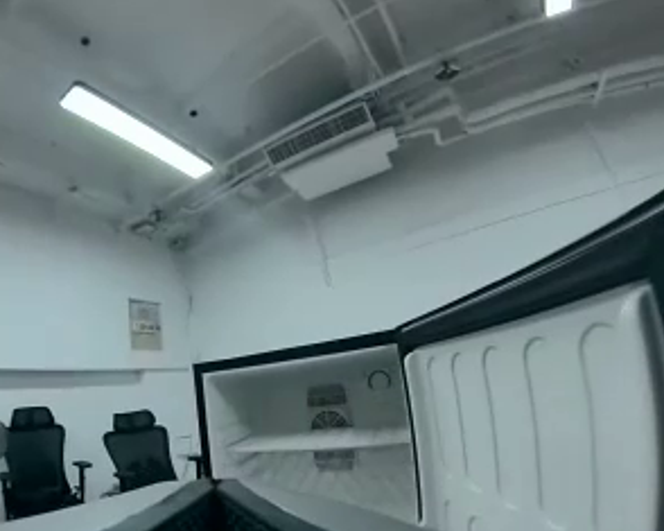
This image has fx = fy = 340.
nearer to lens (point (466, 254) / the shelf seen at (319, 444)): the shelf seen at (319, 444)
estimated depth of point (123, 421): 2.0 m
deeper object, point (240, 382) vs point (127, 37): point (127, 37)
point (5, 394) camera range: 1.6 m
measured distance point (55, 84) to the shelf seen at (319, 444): 2.8 m
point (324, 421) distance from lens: 0.7 m
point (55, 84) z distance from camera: 1.8 m
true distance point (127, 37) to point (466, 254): 3.0 m
